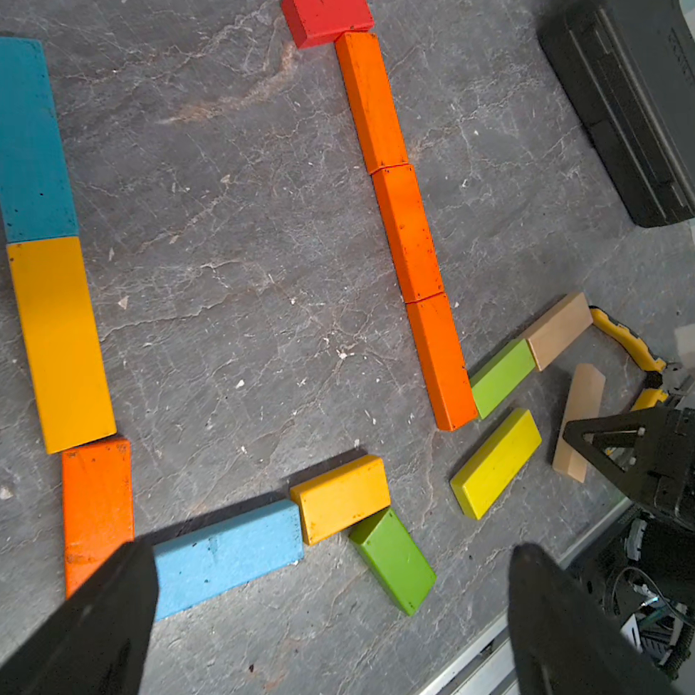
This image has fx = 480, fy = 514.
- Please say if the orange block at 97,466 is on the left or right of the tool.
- Pretty sure it's left.
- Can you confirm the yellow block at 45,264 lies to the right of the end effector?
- no
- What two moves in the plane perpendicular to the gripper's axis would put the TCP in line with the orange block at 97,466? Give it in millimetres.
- Go 106 mm left and 75 mm down.
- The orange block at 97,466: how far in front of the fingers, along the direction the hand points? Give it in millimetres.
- That'd be 102 mm.
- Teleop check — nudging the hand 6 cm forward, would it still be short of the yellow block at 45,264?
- yes
